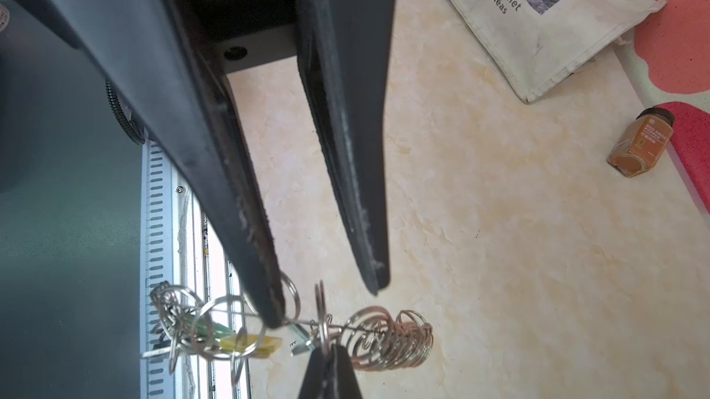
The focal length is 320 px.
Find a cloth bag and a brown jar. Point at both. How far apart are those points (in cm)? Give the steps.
Cloth bag: at (542, 23), depth ≈ 51.4 cm
Brown jar: at (641, 143), depth ≈ 48.6 cm
Gap across the image ≈ 22.4 cm
Depth gap = 51.4 − 48.6 = 2.8 cm
Straight-line distance = √(gap across the image² + depth gap²) = √(22.4² + 2.8²) = 22.6 cm
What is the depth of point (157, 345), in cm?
41.7
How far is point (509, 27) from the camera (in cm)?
54.2
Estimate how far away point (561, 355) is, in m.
0.431
